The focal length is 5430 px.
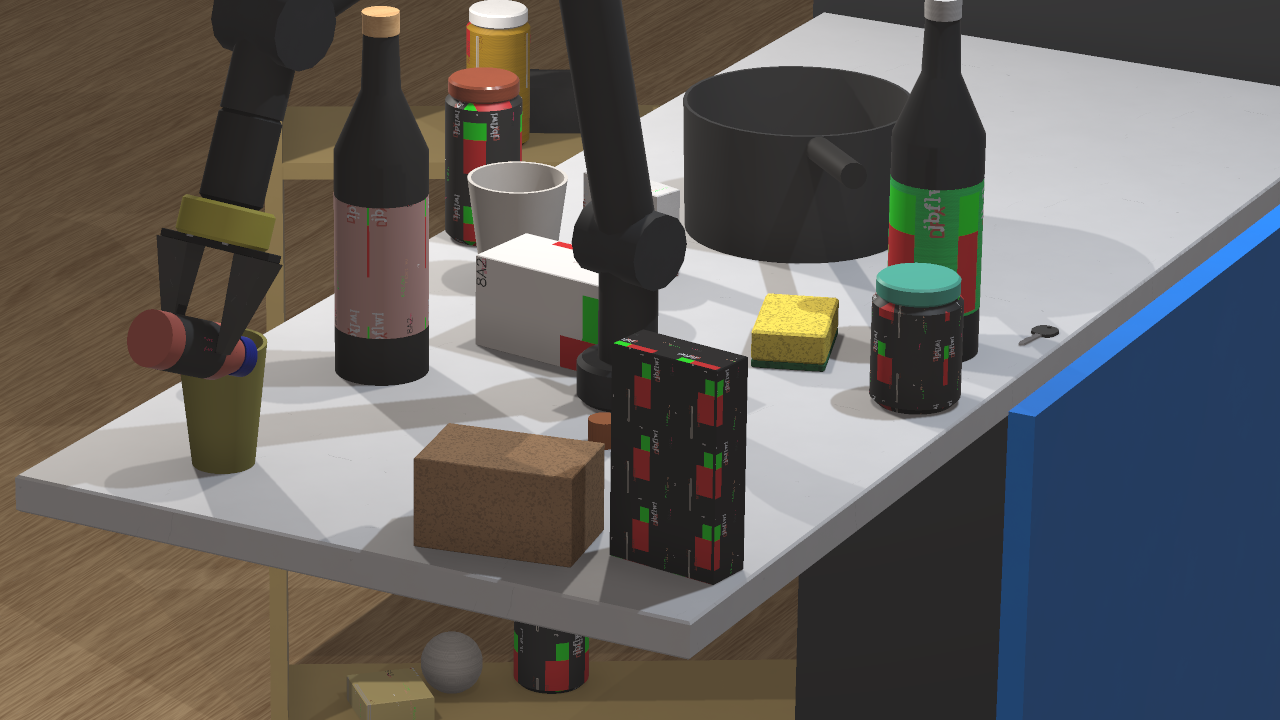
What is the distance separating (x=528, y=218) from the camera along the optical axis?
14.812 feet

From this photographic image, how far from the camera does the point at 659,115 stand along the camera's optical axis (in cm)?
501.6

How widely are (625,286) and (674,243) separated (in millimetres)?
51

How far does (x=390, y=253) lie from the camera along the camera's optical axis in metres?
4.31

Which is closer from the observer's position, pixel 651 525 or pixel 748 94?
pixel 651 525

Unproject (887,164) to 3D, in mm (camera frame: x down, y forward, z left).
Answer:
(-167, 4638, -211)

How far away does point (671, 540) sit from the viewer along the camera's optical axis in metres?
3.98

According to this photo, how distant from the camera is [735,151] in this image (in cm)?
461.6

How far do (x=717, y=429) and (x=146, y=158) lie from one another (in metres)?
3.75

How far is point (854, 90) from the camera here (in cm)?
476.8

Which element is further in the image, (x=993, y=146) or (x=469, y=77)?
(x=993, y=146)

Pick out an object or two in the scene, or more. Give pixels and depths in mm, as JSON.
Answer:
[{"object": "jar", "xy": [477, 137], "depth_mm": 4626}, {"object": "bottle", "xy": [186, 346], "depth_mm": 3909}]

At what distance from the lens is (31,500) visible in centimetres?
415.5

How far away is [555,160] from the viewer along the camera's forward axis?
5528 millimetres

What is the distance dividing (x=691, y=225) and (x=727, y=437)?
0.77 m

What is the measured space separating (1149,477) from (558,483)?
43.1cm

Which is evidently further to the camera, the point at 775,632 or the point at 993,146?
the point at 775,632

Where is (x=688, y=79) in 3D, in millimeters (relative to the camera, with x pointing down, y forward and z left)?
(-411, 7964, -71)
